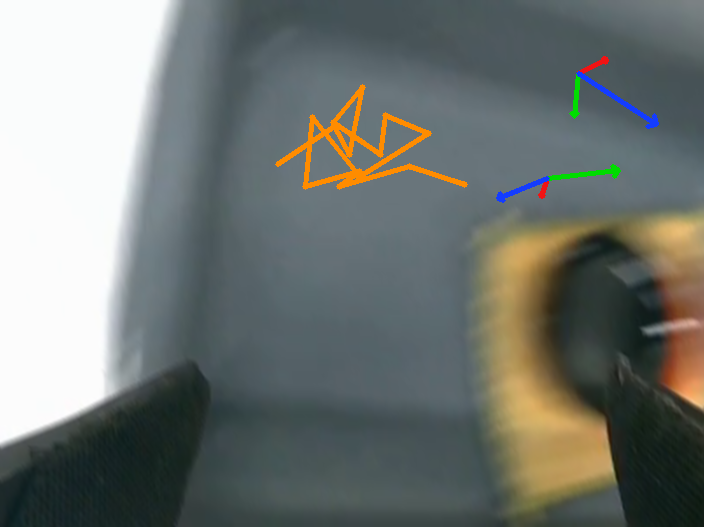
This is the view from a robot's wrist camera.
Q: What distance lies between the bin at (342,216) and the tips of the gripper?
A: 13.0 inches
